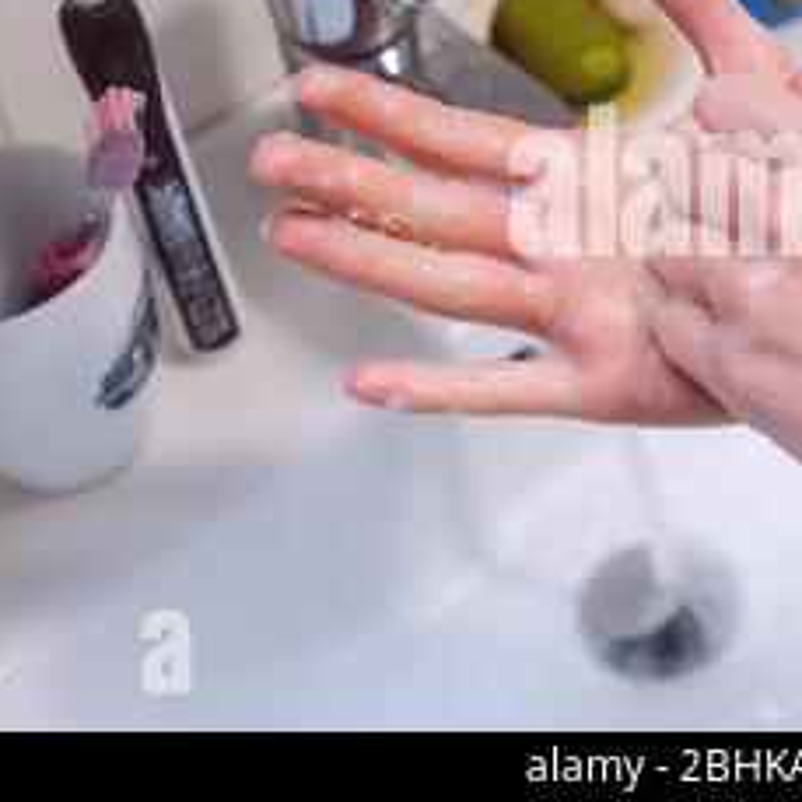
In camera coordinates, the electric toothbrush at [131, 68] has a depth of 36.5 inches.
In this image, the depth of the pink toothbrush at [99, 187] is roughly 35.9 inches.
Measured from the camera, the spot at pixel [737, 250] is 34.9 inches away.
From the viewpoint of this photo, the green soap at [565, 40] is 43.9 inches away.
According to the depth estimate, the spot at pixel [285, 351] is 40.5 inches from the camera.
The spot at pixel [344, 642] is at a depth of 41.6 inches.
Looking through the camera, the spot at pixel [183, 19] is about 41.6 inches away.
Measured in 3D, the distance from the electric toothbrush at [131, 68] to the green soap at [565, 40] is 9.8 inches.
